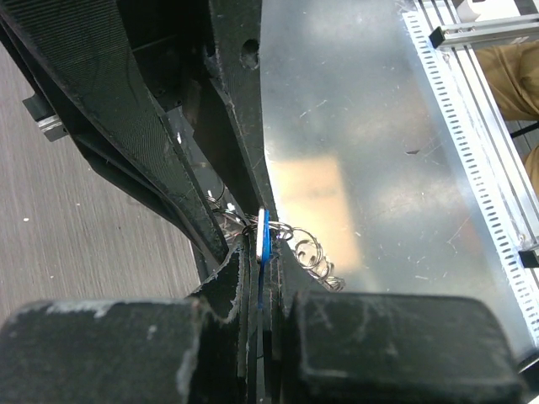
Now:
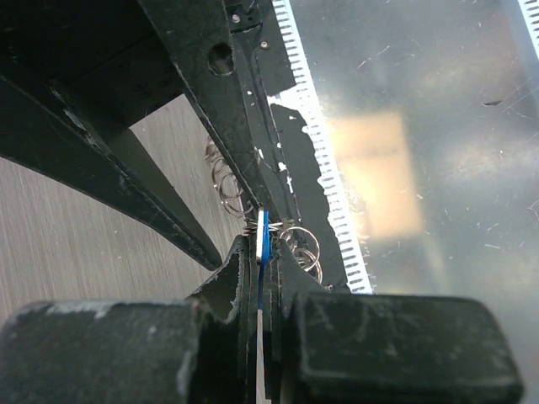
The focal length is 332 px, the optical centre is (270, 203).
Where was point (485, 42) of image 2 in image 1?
[403, 101]
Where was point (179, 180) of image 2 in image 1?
[126, 220]
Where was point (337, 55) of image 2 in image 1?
[280, 105]
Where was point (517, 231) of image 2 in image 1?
[440, 262]
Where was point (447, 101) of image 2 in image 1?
[376, 149]
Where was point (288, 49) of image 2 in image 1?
hidden
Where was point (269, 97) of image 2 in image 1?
hidden
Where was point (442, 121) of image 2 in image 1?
[373, 166]
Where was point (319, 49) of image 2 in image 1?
[264, 99]
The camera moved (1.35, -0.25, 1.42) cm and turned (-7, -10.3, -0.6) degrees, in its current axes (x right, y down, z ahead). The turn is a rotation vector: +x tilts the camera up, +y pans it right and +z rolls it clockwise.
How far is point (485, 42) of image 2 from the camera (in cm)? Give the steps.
Same point in image 1: (403, 101)
Lens distortion: small
With the camera's turn undone = (403, 101) rotated by (7, 10.3, 0.6) degrees = (489, 44)
Shift in x = 489 - 485 = 4 px, too small to triangulate
Depth by eye ≈ 48.5 cm
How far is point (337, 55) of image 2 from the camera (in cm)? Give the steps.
Same point in image 1: (280, 105)
Lens distortion: small
With the camera's turn undone = (280, 105) rotated by (7, 10.3, 0.6) degrees = (344, 57)
Shift in x = 344 - 337 = 7 px, too small to triangulate
Depth by eye ≈ 47.4 cm
